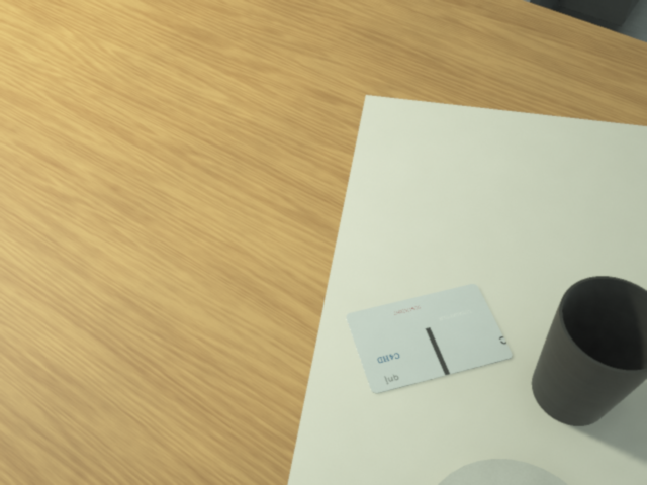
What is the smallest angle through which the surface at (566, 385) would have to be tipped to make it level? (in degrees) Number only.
86
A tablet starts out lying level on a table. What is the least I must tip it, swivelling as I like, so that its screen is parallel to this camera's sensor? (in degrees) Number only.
38
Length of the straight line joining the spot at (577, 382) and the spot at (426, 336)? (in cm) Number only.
9.6
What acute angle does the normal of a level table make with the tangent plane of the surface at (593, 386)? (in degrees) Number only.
4
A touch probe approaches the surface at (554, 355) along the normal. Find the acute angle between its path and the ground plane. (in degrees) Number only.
4
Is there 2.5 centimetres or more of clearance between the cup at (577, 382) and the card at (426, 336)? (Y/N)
N
